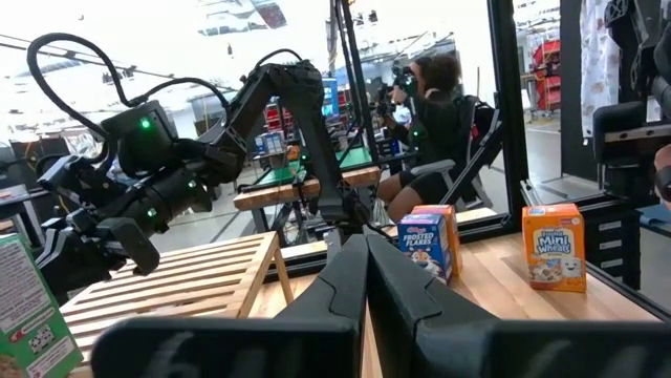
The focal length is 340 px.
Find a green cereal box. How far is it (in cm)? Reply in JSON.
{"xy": [40, 355], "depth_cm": 26.0}
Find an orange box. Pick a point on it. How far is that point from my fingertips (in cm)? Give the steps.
Where the fingertips would meet: pixel (369, 251), depth ≈ 11.0 cm
Orange box: pixel (553, 224), depth ≈ 49.5 cm
Forward = object depth − fingertip depth = 49.5 − 11.0 = 38.5 cm
Right of the fingertips ≈ 30.7 cm
Down from the fingertips ≈ 2.8 cm
Distance = √(forward² + right² + down²) = √(38.5² + 30.7² + 2.8²) = 49.3 cm
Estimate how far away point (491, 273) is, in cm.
59.3
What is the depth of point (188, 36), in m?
4.67
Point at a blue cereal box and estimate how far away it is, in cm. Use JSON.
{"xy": [423, 227], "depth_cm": 56.8}
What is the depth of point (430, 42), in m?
4.49
